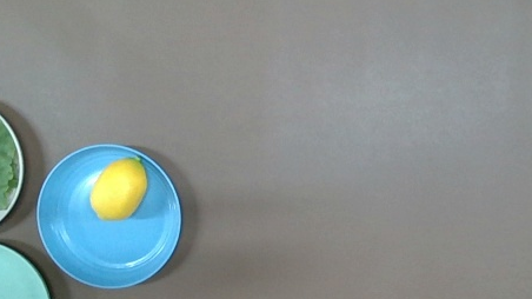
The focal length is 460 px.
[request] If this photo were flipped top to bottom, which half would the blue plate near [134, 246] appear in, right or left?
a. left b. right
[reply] a.
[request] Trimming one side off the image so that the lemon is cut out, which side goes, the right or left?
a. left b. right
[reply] a.
